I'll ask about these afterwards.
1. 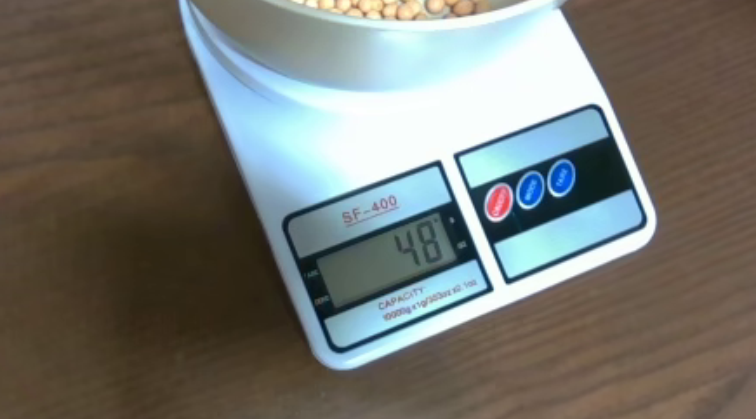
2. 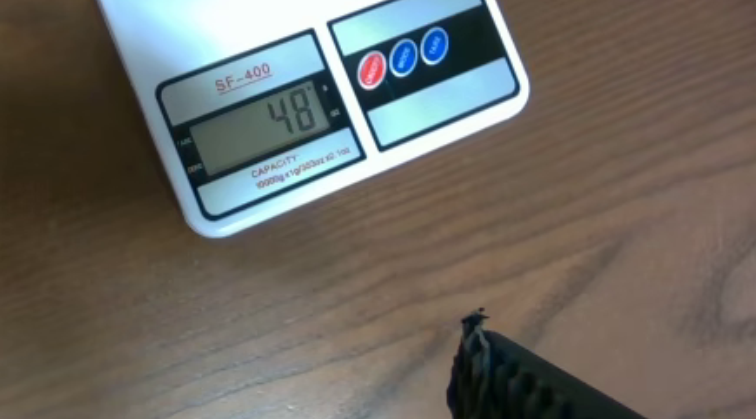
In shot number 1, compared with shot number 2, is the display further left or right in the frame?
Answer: right
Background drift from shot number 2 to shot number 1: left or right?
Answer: right
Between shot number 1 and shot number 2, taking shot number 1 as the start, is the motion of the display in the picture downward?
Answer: no
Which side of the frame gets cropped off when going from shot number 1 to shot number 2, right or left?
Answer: left
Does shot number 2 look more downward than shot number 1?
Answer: yes
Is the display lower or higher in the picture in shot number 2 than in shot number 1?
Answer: higher
